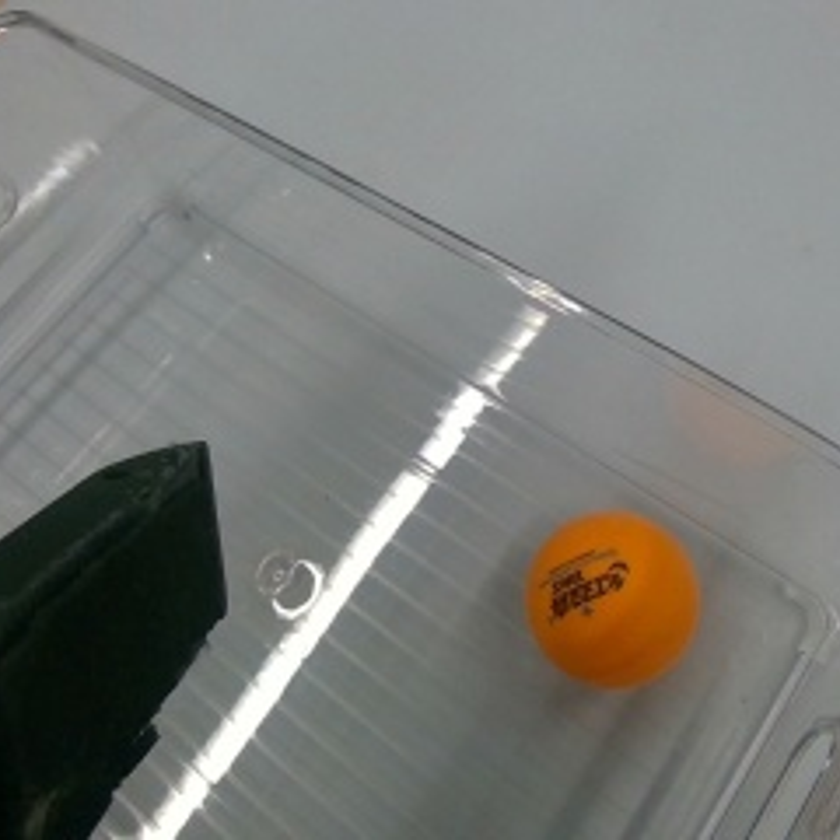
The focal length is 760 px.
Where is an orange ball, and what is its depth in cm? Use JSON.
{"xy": [610, 586], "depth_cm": 16.2}
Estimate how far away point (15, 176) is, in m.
0.282
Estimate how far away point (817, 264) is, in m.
0.236
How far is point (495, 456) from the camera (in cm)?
22.3
